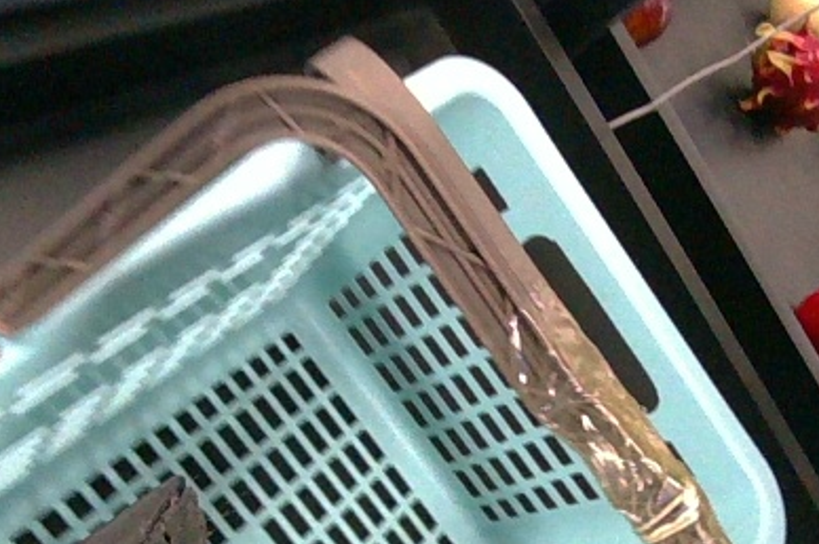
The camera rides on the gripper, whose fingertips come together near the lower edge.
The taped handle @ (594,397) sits 8.1 cm from the gripper's fingertips.
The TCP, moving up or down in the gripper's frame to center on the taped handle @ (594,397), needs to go 2.7 cm down.
